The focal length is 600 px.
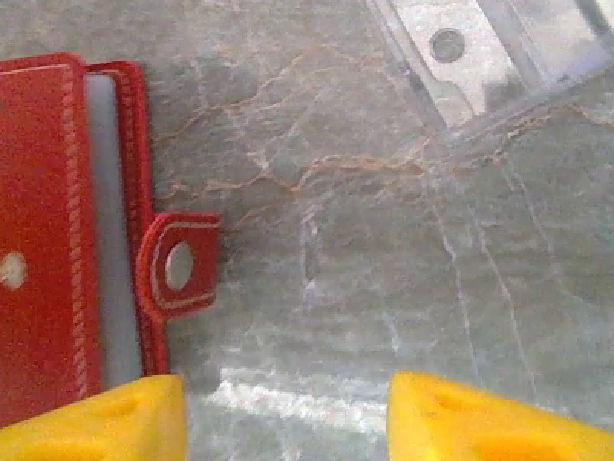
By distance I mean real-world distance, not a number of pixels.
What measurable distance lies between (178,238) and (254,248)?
2.3 cm

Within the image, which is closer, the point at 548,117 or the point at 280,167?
the point at 548,117

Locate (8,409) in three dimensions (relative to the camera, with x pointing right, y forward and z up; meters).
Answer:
(-0.079, 0.159, -0.047)

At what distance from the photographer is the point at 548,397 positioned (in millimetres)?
132

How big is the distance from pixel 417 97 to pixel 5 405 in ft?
0.43

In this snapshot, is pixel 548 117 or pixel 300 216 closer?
pixel 548 117

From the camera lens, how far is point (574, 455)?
0.230 ft

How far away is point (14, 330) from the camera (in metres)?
0.15

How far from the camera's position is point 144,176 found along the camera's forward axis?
15.6cm

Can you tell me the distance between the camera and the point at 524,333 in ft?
0.43

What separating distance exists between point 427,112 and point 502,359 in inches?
2.19

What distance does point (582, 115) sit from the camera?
11.8 cm

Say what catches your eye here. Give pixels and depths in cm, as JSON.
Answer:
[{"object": "card holder", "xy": [2, 227], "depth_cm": 15.0}]

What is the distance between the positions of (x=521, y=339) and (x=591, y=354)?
0.01 metres

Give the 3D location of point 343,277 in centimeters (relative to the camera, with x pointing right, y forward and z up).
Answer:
(0.9, 14.3, -1.1)

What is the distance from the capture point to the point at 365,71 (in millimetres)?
132

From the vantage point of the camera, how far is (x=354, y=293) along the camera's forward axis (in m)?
0.14

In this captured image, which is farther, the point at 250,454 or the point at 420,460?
the point at 250,454
